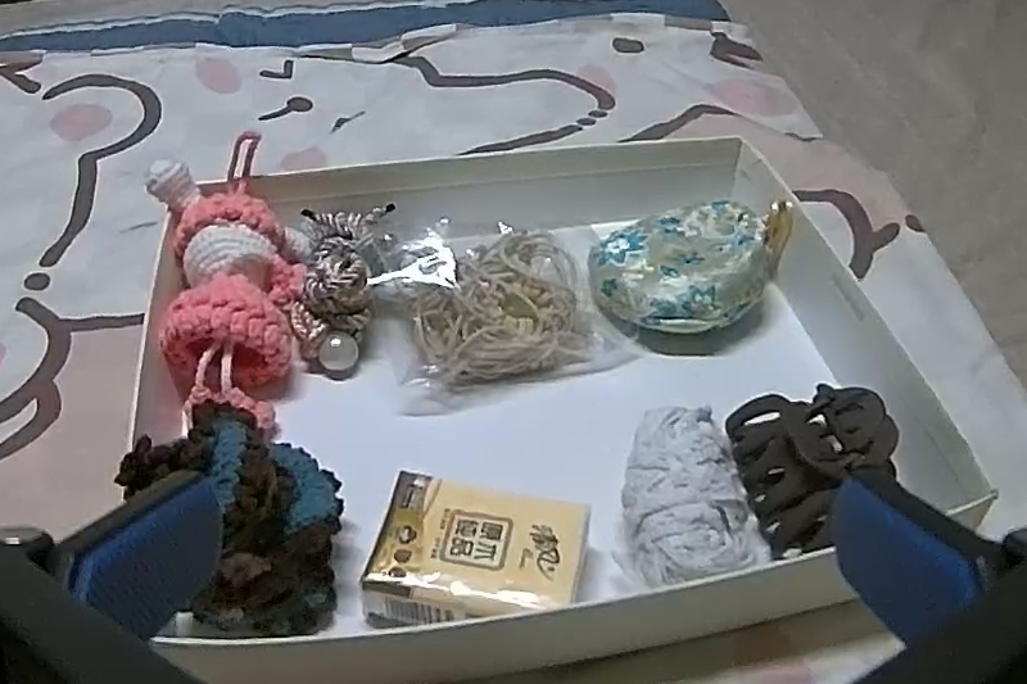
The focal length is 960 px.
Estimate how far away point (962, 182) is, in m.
0.62
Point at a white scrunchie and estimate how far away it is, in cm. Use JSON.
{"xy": [683, 497], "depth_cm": 32.8}
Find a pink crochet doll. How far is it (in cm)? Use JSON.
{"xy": [227, 298], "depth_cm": 39.7}
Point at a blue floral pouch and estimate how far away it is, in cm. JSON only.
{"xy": [690, 272], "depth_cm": 44.9}
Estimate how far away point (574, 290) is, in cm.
44.4
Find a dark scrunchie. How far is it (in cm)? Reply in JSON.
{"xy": [266, 535], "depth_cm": 30.6}
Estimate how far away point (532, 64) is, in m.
0.66
